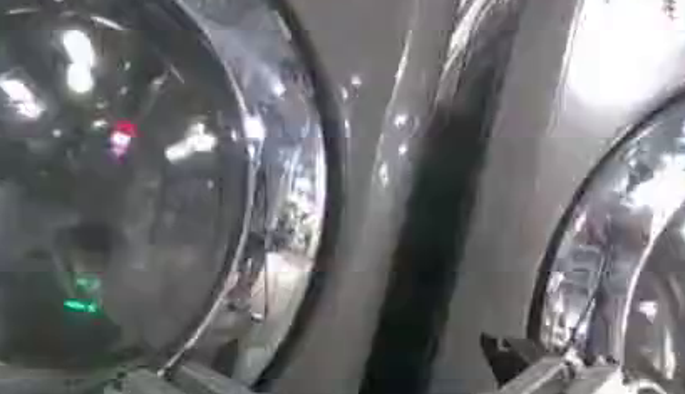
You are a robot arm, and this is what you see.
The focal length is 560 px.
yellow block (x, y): Not in frame.
